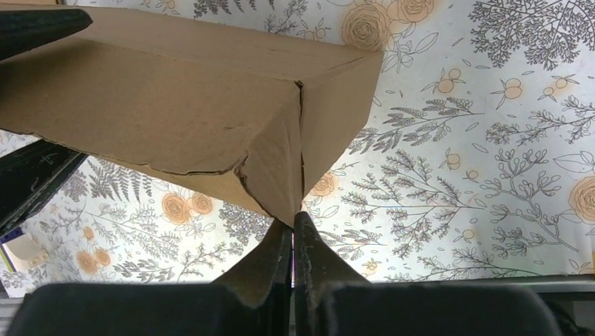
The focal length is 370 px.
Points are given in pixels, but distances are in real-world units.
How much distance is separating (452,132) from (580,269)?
0.152 metres

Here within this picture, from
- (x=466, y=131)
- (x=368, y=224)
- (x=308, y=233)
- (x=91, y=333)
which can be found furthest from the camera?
(x=368, y=224)

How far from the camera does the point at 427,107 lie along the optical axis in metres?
0.300

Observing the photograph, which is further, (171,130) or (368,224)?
(368,224)

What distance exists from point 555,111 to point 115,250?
52.0cm

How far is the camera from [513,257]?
31.1 centimetres

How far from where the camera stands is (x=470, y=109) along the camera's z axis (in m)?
0.289

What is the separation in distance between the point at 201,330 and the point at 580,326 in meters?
0.377

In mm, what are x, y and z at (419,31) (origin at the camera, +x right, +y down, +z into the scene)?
(94, -105, 285)

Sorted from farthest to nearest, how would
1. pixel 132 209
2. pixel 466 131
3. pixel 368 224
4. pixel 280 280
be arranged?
pixel 132 209, pixel 368 224, pixel 466 131, pixel 280 280

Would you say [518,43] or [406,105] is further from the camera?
[406,105]

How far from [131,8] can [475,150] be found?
353 millimetres

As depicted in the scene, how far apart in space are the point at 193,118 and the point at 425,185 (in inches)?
9.66

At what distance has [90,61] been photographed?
156mm

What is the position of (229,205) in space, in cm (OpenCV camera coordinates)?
(-7.5, 4.2, 40.6)

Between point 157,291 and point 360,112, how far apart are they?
0.242m

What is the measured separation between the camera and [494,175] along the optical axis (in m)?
0.297

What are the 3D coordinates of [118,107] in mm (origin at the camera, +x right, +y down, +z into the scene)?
(-65, -22, 133)

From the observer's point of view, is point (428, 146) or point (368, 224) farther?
point (368, 224)

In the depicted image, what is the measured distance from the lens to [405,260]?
0.348m

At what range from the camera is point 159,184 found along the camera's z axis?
1.423 ft

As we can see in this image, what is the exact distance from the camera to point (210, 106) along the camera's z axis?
12.9 centimetres

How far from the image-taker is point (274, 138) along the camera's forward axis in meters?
0.127
